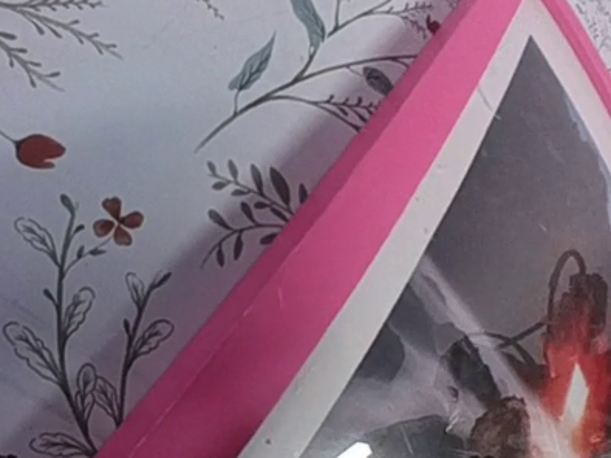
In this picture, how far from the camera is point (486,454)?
Looks like 176 millimeters.
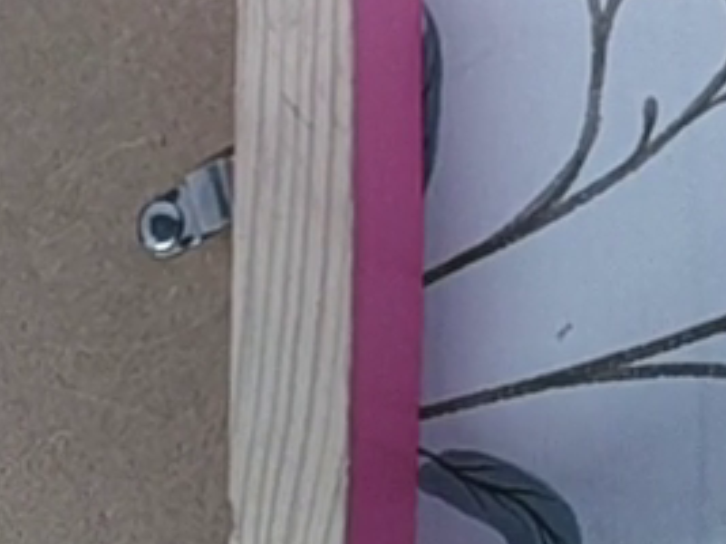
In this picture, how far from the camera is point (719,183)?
Looks like 96 millimeters.
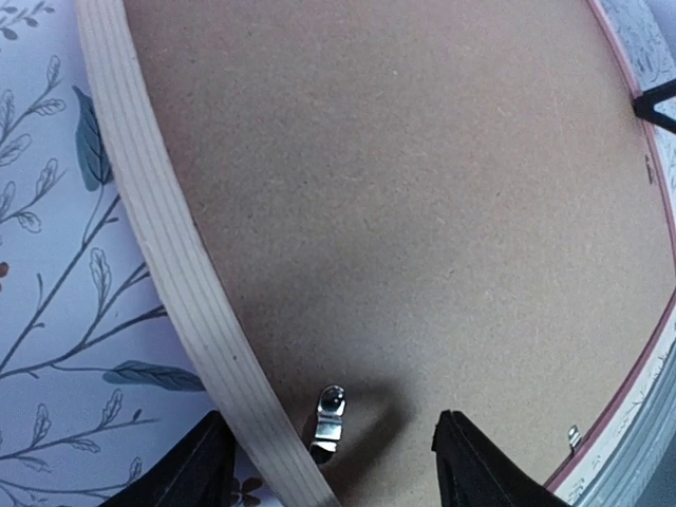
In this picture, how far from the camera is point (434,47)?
Looks like 128 millimeters.
